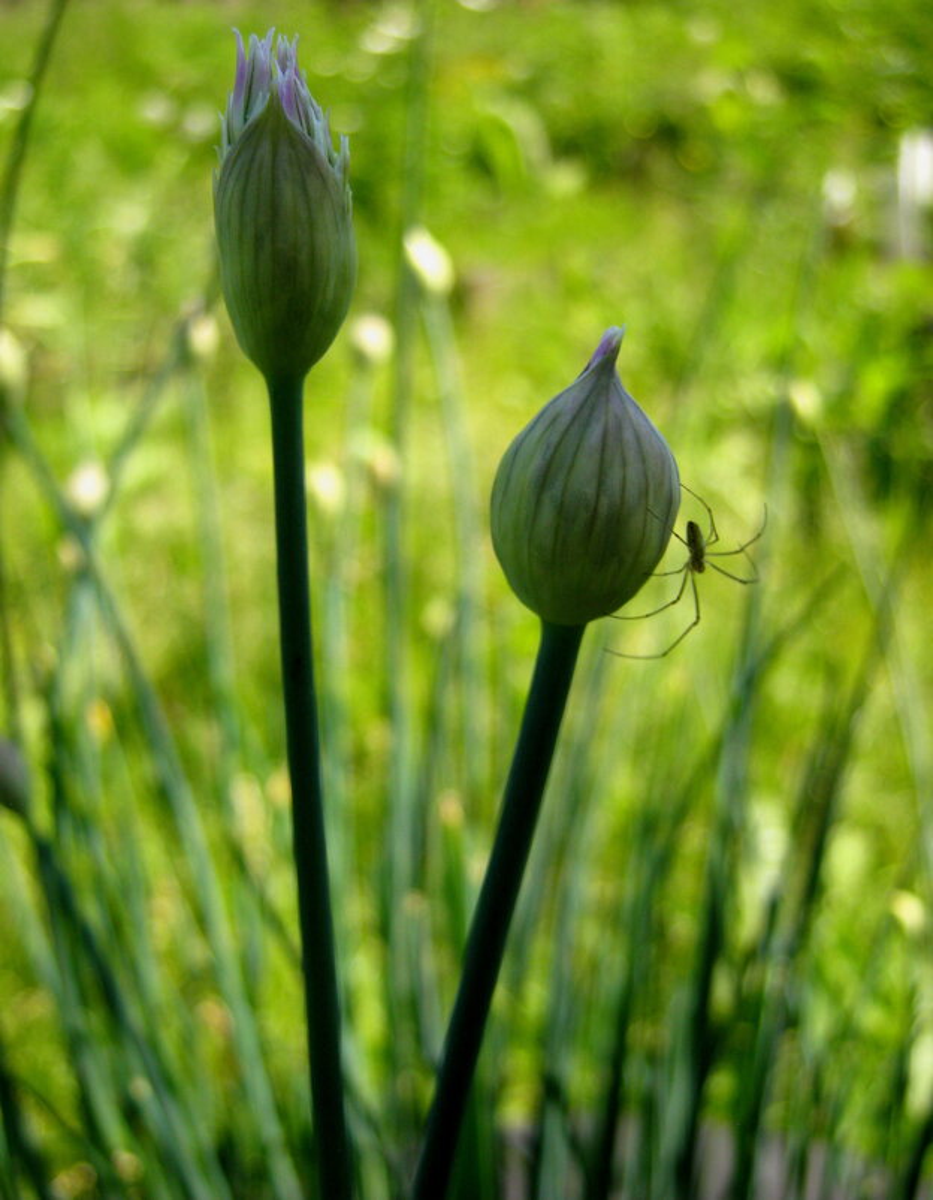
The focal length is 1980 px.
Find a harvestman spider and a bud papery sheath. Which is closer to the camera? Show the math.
Harvestman spider: at (694, 570), depth: about 14.3 cm
Bud papery sheath: at (283, 217), depth: about 11.8 cm
Compare the depths: 11.8 < 14.3
Closer to the camera: bud papery sheath
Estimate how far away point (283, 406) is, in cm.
12.0
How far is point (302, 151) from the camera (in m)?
0.12
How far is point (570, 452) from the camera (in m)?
0.12
